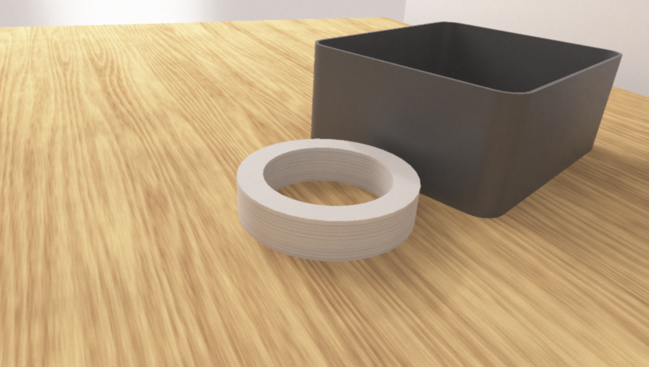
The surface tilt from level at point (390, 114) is 90 degrees.
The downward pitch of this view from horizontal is 27 degrees.
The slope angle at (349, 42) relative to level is 90 degrees.
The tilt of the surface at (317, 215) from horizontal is 0 degrees.
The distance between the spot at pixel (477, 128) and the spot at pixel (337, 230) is 10.4 cm.
